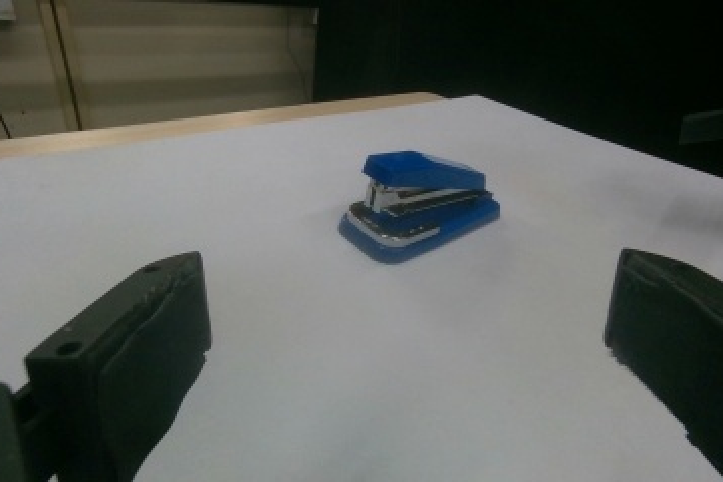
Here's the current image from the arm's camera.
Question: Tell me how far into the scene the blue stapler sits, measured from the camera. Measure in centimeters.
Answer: 30.6

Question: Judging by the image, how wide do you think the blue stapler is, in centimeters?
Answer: 7.0

